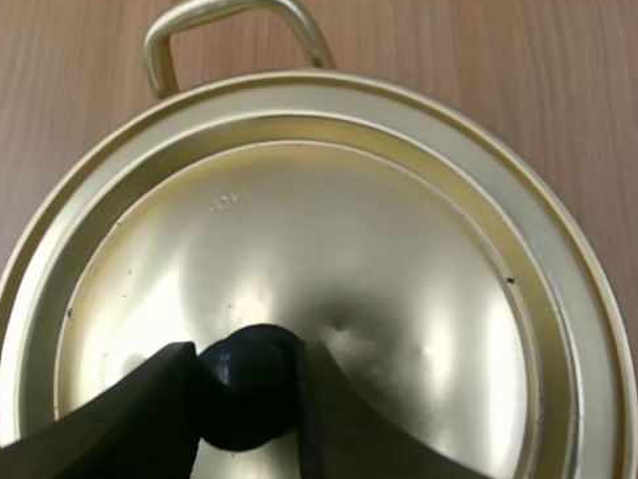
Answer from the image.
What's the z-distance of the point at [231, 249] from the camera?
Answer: 144 millimeters
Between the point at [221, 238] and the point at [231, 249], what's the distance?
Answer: 5 millimeters
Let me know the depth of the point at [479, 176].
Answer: 126 millimeters
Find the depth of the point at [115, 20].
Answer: 233 millimeters
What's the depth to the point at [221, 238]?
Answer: 144 millimeters
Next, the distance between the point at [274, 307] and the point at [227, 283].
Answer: 15 millimeters
